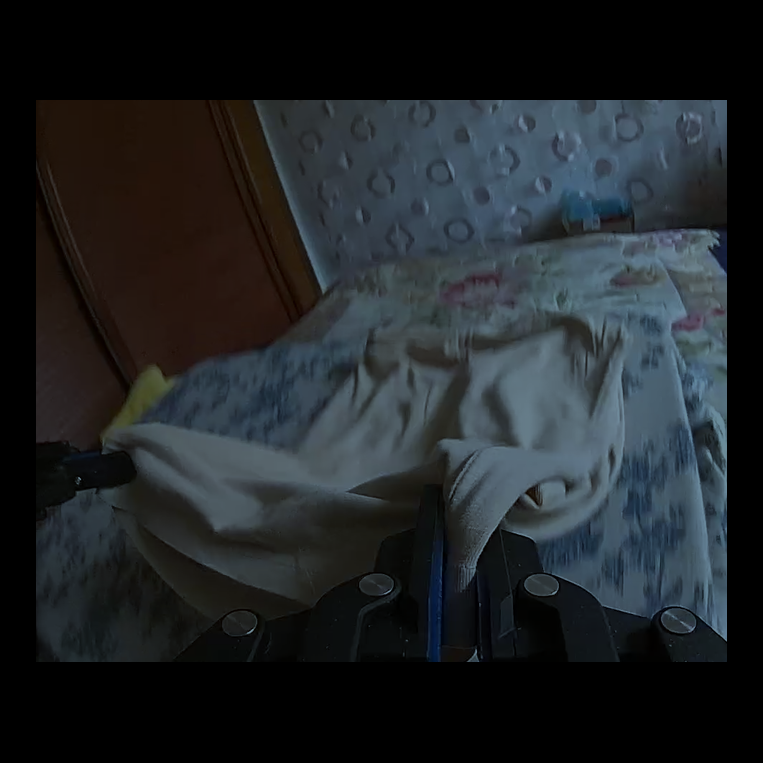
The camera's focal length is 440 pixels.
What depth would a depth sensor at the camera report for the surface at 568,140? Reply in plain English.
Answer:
About 1.73 m.
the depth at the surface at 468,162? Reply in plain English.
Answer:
1.97 m or so.
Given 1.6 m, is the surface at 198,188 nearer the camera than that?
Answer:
yep
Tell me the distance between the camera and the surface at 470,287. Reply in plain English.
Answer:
Somewhere near 1.38 m.
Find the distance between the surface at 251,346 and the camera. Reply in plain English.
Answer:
The depth is 1.43 m.
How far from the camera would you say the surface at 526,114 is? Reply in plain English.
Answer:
Depth: 1.73 m.
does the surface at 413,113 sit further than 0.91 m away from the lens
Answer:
yep
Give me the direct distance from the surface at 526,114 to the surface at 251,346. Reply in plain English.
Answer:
Just about 1.57 m.
